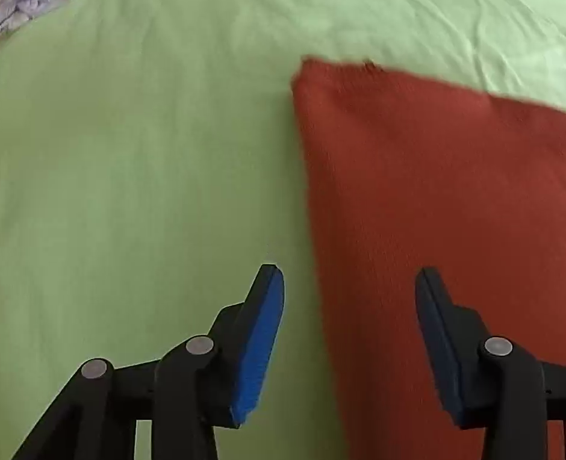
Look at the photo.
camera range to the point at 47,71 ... 10.1 inches
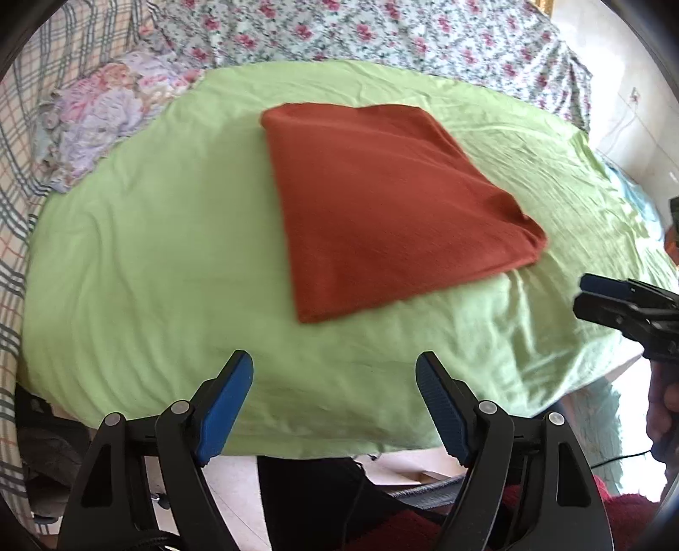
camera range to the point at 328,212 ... 7.4 inches
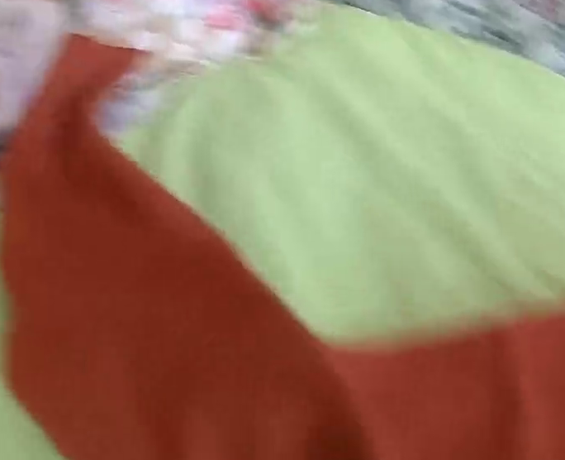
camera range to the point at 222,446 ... 6.3 inches
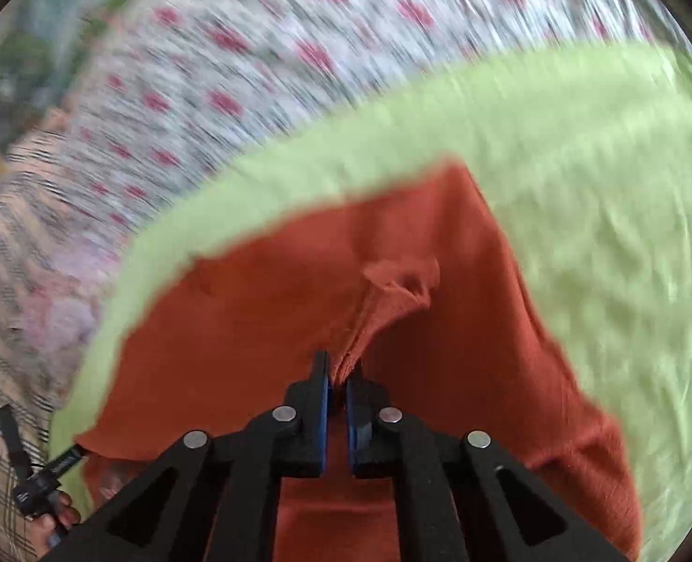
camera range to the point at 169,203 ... 18.1 inches
